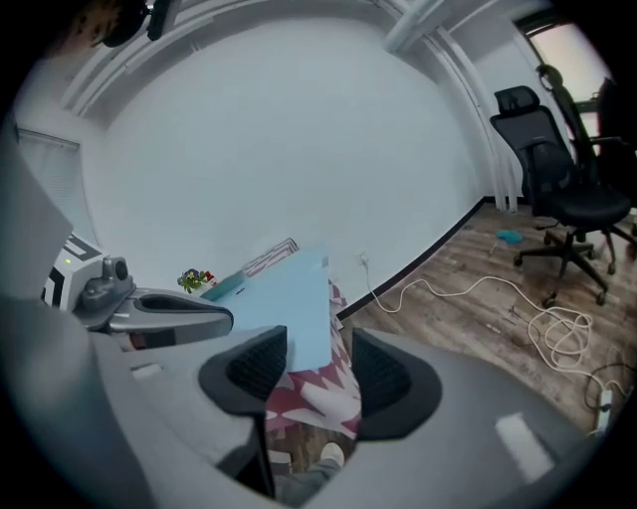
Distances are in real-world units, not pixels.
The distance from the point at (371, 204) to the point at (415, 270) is 68.6 cm.
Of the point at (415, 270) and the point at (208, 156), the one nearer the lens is the point at (208, 156).
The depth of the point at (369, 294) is 110.9 cm.
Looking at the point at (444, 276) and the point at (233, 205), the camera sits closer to the point at (233, 205).
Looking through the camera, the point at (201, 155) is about 65.0 cm away.
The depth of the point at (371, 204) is 93.2 cm.
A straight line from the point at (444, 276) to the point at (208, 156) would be 175.9 cm long.
